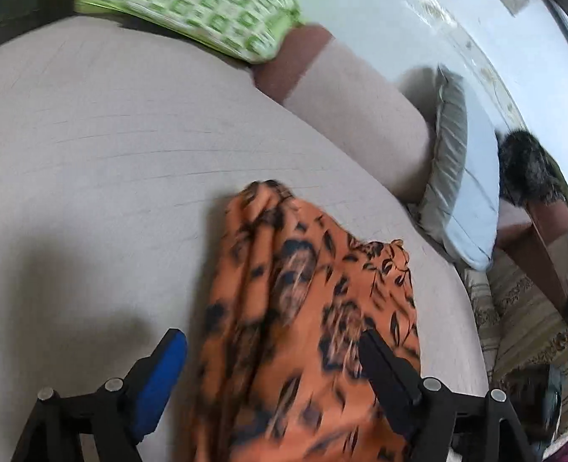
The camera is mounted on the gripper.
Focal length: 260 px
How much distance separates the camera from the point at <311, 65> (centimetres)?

48.0 centimetres

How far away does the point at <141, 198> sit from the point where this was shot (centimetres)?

18.4 centimetres

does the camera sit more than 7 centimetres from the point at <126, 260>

Yes

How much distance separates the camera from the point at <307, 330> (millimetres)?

148 millimetres

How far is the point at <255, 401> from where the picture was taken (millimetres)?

107 millimetres

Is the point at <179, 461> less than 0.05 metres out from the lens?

No

